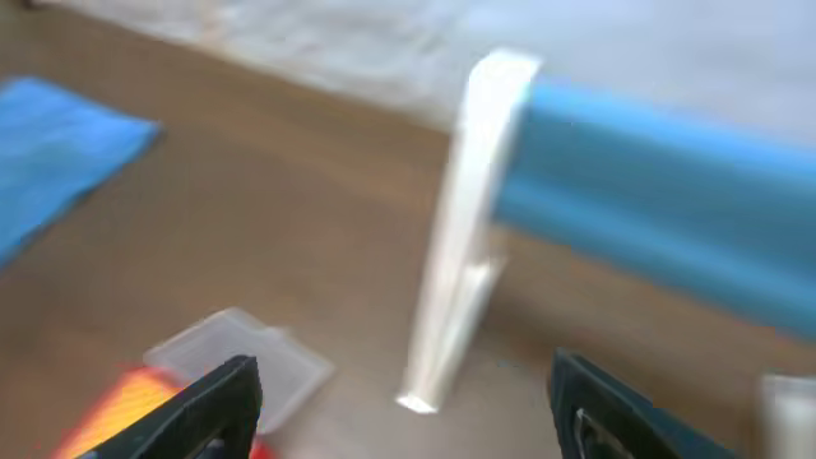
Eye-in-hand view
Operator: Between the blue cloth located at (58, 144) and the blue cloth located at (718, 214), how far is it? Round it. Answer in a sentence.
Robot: My estimate is 28 inches.
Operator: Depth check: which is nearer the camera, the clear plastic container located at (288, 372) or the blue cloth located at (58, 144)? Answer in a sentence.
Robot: The clear plastic container is in front.
